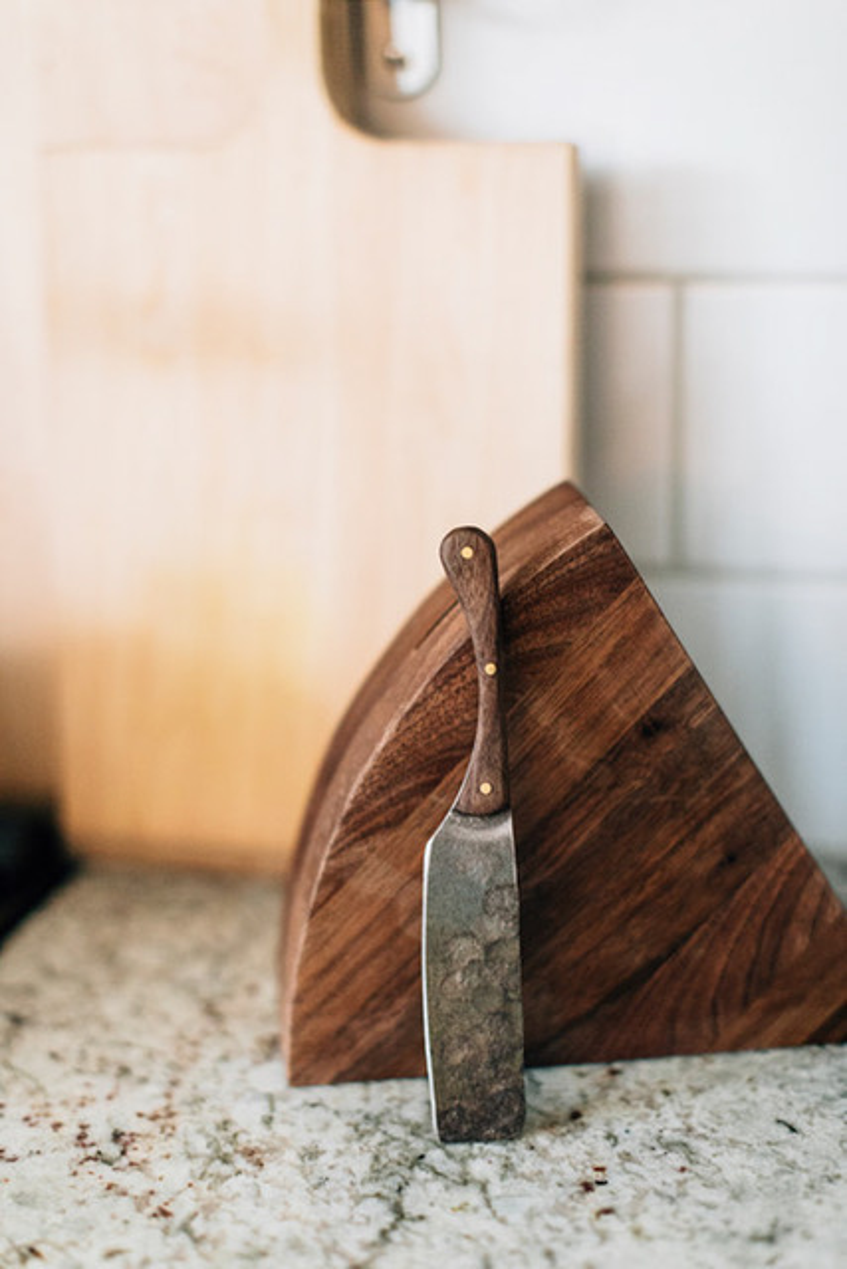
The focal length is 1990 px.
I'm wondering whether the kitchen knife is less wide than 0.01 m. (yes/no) no
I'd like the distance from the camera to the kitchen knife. 0.640 m
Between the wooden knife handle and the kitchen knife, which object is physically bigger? the kitchen knife
